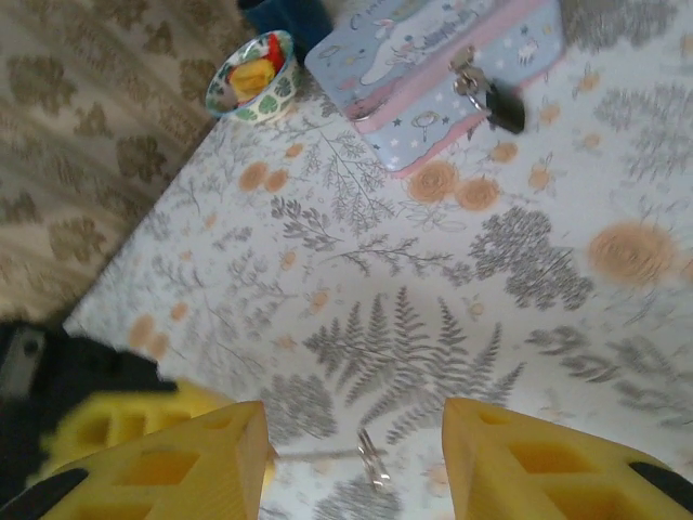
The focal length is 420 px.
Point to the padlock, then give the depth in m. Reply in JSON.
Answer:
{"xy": [499, 107], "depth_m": 0.310}

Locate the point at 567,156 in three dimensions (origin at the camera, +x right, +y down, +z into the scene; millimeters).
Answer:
(151, -71, 290)

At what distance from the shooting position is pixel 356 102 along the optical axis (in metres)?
0.31

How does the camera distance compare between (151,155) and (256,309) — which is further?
(151,155)

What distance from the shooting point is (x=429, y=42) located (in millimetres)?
302

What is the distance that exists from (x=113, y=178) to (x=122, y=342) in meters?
0.26

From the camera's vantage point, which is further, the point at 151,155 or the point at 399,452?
the point at 151,155

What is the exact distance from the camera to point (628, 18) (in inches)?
12.51

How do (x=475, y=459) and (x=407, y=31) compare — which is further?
(x=407, y=31)

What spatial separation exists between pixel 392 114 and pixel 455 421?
0.26 meters

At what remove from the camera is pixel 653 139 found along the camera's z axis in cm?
26.6

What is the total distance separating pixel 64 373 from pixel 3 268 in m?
0.48

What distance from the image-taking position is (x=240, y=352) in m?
0.35

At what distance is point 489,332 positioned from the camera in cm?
26.1

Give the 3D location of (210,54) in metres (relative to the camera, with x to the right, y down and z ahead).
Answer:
(-0.202, -0.298, 0.610)

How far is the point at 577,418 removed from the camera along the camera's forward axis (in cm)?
21.8

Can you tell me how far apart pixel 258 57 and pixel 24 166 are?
311mm

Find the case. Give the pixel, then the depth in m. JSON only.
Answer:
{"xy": [423, 65], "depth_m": 0.292}

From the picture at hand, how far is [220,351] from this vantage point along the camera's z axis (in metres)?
0.37
